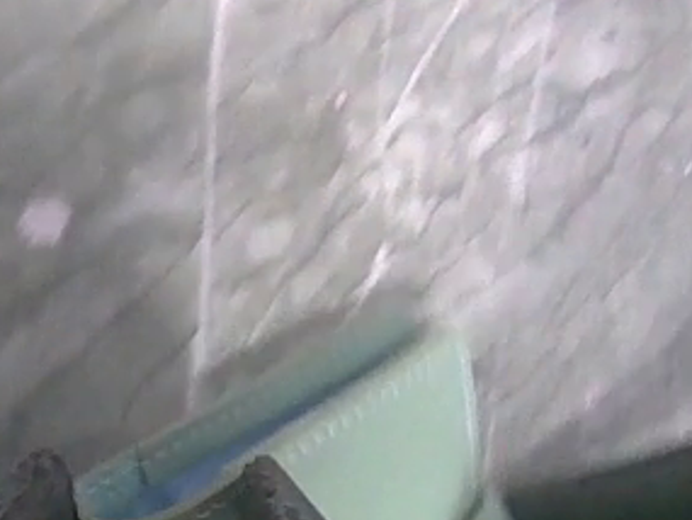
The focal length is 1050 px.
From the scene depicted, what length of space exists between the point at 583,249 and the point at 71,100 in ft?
0.406

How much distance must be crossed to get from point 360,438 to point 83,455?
0.160ft

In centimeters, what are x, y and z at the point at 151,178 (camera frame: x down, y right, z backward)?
(-1.2, -2.8, -15.0)

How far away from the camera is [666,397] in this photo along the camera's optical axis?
10.35 inches

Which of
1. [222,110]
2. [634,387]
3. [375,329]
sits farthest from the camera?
[634,387]

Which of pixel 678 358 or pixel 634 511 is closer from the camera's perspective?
pixel 634 511

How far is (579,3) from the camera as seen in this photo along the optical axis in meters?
0.211

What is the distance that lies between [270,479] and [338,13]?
0.078 meters

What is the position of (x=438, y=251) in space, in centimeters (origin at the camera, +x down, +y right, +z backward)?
(-0.1, 1.6, -19.6)

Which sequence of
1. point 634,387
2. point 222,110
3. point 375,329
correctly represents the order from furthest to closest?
1. point 634,387
2. point 375,329
3. point 222,110

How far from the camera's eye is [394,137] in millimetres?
183

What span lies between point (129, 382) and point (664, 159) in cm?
13.9

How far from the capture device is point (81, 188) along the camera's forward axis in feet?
0.466

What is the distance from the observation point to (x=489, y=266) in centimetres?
20.7

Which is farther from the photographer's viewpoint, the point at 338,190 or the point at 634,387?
the point at 634,387

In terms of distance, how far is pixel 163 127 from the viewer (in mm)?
150

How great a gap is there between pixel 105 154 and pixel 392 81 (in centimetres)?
5.6

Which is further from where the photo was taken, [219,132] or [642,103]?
[642,103]

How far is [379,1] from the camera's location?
17.5 centimetres

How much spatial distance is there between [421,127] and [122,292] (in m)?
0.064

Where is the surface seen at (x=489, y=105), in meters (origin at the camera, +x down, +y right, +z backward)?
(-0.027, 0.025, -0.198)

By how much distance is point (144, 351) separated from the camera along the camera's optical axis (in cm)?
15.4

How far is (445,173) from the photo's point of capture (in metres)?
0.193
